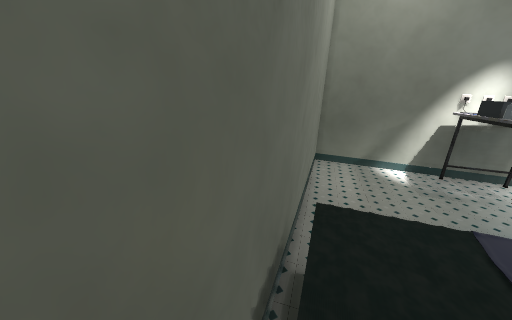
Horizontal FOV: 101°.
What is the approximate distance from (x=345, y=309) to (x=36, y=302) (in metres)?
0.630

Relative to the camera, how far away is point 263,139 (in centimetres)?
45.2

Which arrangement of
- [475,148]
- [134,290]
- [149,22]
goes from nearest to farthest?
[149,22], [134,290], [475,148]

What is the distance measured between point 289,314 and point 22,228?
3.226 ft

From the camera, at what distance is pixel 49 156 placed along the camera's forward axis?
0.105m

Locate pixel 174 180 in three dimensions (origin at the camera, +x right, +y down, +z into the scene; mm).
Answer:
(-76, 19, 197)

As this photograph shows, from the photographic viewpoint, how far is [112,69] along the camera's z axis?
128 mm

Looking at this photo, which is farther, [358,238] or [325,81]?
[325,81]

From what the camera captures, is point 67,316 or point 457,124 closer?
point 67,316

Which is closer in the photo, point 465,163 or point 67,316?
point 67,316

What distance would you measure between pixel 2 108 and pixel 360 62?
9.375 feet

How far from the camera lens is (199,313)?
0.283m

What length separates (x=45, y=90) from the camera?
0.100 m

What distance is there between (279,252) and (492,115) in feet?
6.921

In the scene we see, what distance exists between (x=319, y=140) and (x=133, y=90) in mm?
2807

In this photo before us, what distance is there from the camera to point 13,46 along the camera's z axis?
3.48 inches

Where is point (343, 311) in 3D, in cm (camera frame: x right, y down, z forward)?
(22.1, 38.2, 53.4)

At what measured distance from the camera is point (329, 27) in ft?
6.506

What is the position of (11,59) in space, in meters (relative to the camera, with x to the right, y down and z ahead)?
(-0.102, -0.042, 0.088)

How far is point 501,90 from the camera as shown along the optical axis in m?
2.077

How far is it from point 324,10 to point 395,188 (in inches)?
66.90

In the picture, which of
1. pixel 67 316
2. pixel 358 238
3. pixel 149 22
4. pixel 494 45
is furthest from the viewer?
pixel 494 45

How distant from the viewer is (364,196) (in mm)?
1872
